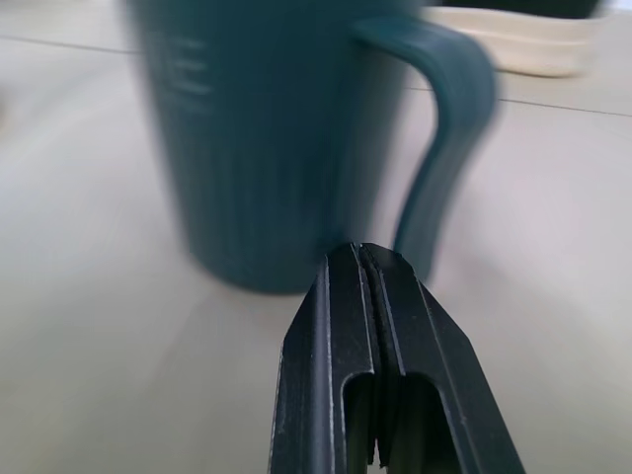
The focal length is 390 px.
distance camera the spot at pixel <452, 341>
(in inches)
2.4in.
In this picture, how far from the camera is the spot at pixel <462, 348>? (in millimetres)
61mm.
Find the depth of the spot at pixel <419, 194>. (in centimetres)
8.0cm.
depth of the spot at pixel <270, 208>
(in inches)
4.0in.
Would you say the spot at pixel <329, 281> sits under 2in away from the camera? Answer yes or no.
No.
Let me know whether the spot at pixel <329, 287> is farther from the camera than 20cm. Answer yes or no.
No.
